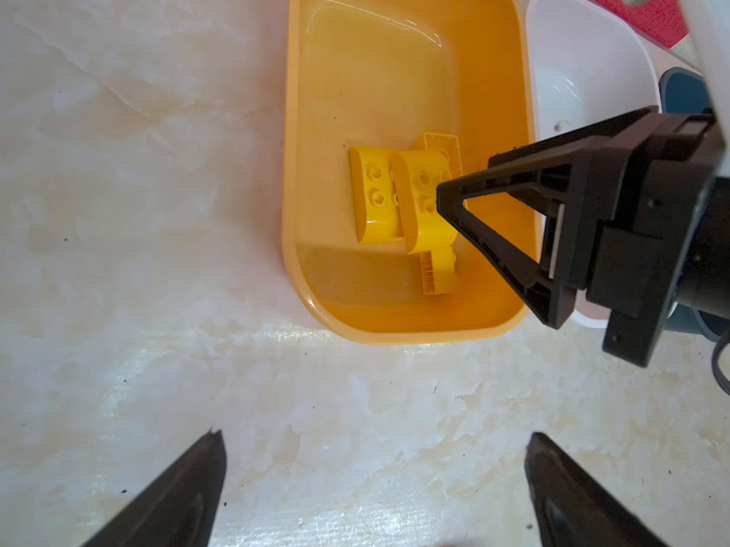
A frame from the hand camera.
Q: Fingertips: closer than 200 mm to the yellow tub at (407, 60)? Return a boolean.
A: false
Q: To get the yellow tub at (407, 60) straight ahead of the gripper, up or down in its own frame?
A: up
